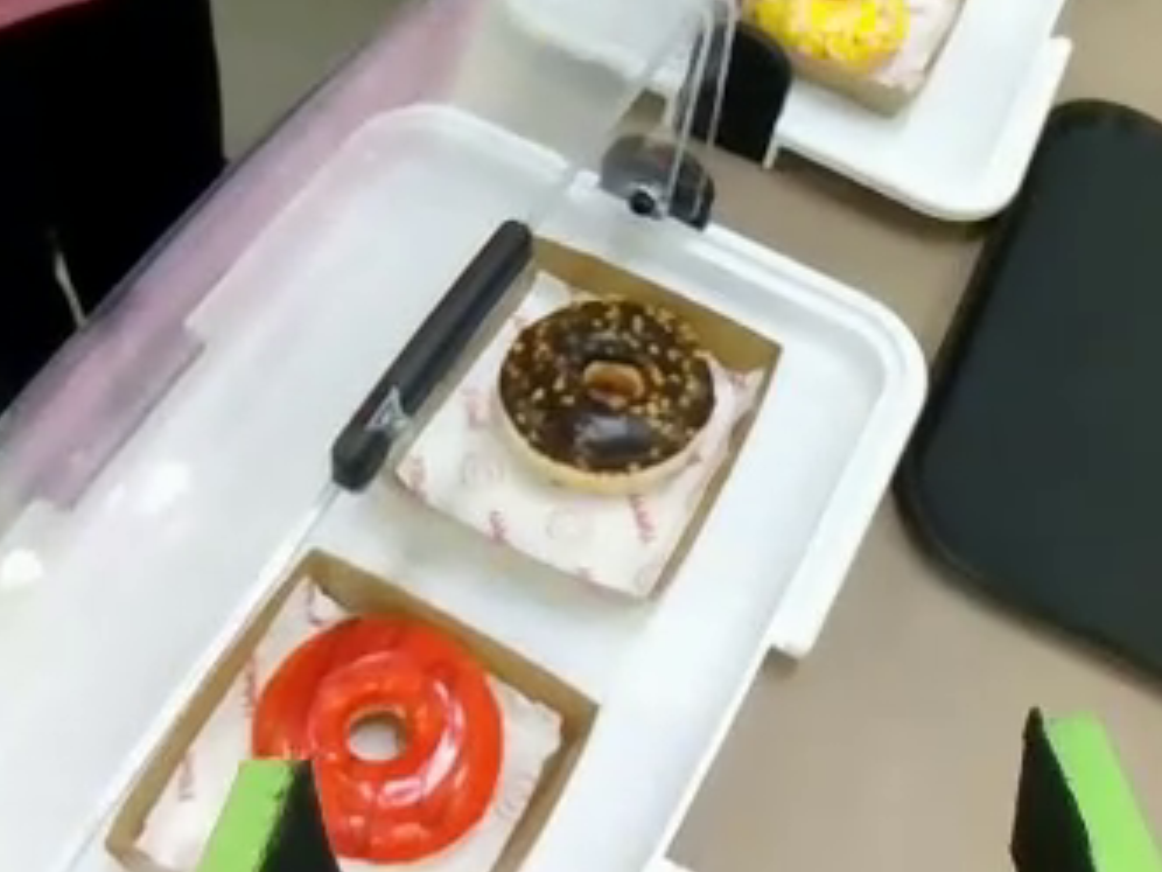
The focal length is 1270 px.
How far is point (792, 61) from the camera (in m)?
0.680
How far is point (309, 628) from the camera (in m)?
0.480
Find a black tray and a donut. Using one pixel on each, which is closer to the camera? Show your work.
Black tray: pixel (1160, 436), depth ≈ 59.5 cm
Donut: pixel (400, 807), depth ≈ 43.0 cm
Comparison: 43.0 < 59.5
Answer: donut
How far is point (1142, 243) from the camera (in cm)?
66.3
